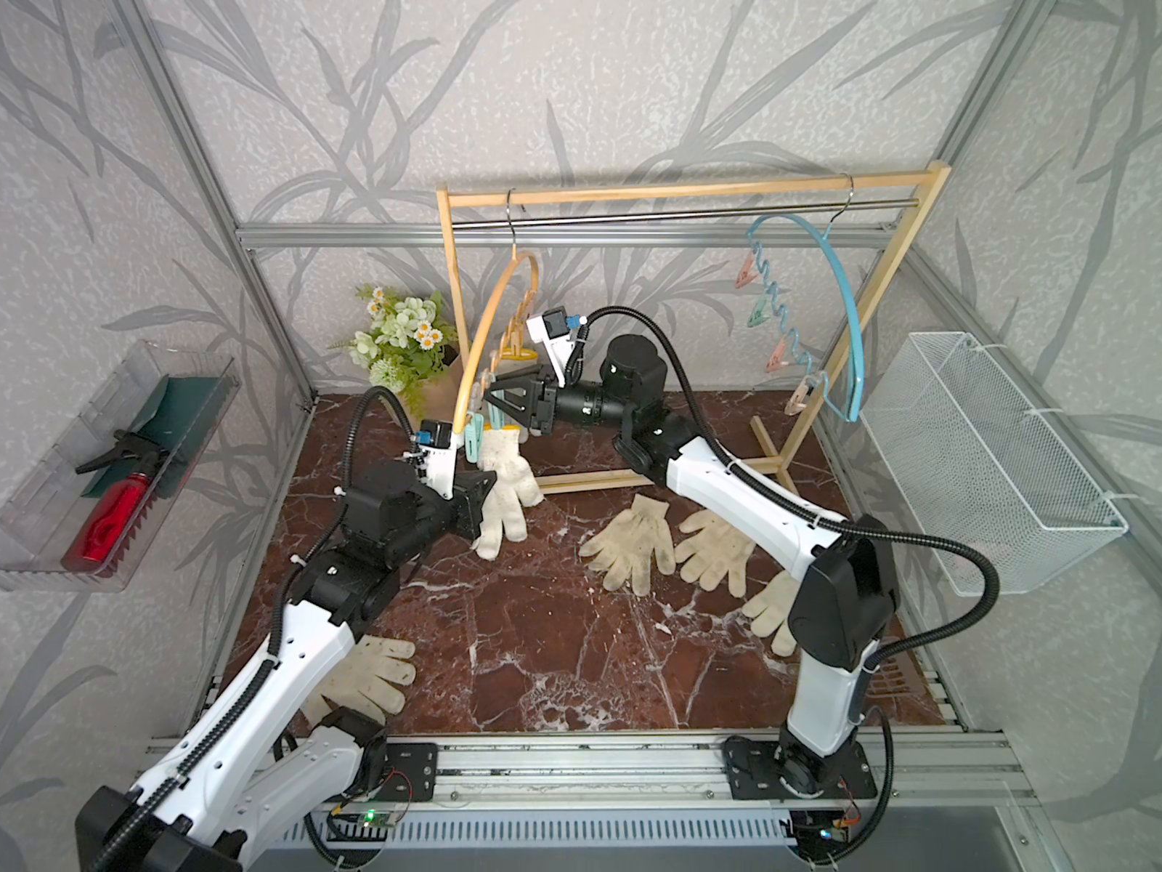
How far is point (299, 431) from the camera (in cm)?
121.9
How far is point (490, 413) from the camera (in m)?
0.70
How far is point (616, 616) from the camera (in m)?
0.90
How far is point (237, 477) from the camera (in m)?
1.00
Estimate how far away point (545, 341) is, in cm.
64.2
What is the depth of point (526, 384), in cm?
65.4
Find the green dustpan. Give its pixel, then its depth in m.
(177, 410), 0.766 m
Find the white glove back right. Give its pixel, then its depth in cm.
(624, 548), 97.1 cm
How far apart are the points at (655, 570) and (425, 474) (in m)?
0.51
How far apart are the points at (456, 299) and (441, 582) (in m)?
0.50
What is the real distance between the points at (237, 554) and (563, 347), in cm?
76.8
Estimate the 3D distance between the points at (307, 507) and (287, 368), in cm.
32.4
